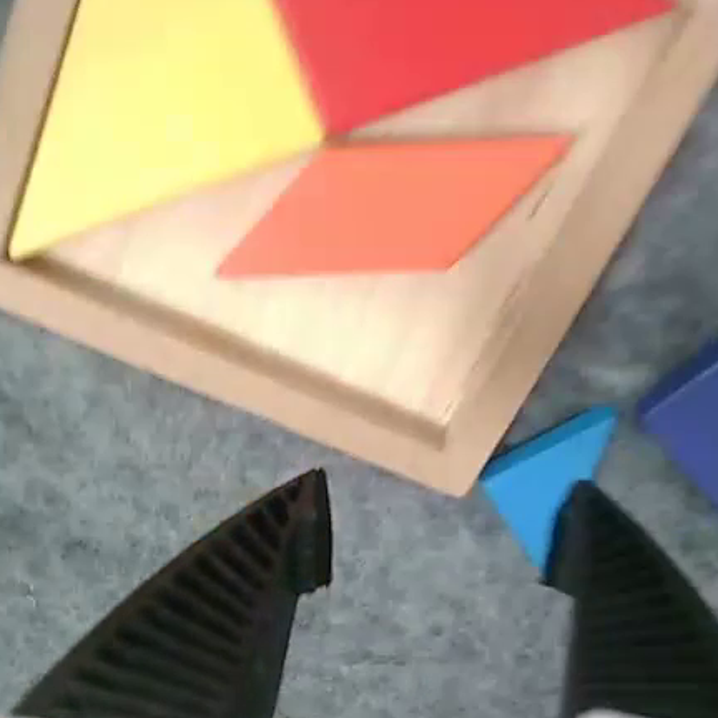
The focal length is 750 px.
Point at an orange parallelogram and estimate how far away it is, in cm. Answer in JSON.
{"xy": [388, 203], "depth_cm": 15.7}
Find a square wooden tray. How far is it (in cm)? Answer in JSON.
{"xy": [396, 406], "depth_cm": 17.4}
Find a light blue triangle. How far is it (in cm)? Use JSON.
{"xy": [545, 482], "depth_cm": 17.6}
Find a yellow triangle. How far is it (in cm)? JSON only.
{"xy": [165, 98], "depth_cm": 14.9}
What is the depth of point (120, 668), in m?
0.085
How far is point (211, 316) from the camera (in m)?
0.169
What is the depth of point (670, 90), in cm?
14.6
